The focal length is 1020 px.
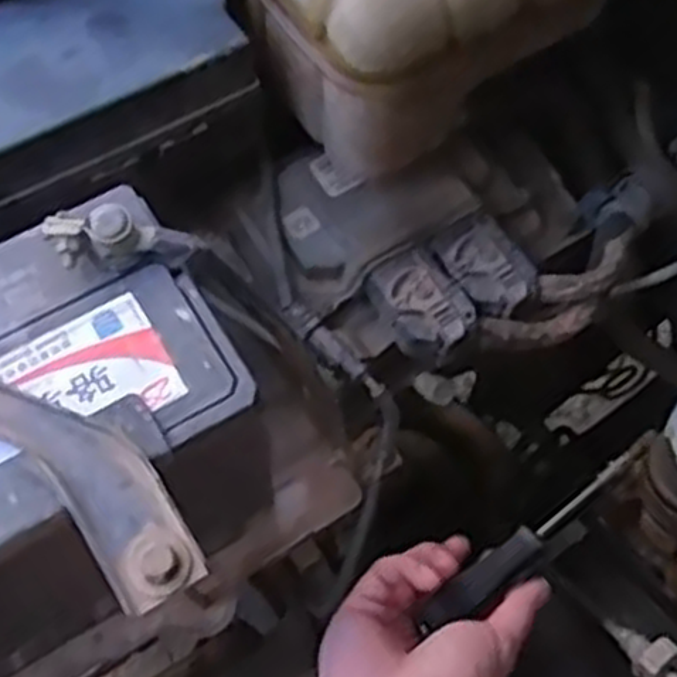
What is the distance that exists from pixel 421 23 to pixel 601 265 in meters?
0.197

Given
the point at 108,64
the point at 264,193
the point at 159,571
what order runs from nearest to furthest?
the point at 159,571
the point at 108,64
the point at 264,193

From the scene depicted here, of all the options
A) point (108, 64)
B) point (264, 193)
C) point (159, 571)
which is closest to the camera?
point (159, 571)

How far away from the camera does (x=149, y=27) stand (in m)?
0.533

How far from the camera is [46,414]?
417 millimetres

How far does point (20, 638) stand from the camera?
0.568 meters

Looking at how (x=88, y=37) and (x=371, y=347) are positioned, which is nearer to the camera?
(x=88, y=37)

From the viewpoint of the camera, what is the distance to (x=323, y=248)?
0.627 meters

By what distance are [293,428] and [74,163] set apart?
21.3cm

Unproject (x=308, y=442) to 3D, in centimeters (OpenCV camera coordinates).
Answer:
(-1.8, 6.4, 63.3)

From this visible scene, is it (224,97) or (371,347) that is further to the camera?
(371,347)

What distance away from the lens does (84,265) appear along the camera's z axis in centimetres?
44.4

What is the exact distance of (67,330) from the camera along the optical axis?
0.437 metres

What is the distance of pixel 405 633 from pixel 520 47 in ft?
1.072

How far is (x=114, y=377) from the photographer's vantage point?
0.427 m

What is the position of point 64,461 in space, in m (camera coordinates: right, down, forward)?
(-0.108, 0.048, 0.411)

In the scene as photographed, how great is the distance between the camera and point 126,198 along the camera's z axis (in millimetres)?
464

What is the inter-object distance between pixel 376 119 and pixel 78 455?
0.791ft

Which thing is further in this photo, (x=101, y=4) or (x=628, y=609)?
(x=628, y=609)

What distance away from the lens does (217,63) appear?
1.746 feet

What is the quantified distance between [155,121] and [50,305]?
5.50 inches

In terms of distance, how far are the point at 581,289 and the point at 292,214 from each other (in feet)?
0.602

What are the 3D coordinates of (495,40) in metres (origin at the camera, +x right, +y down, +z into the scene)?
(0.085, -0.161, 0.541)
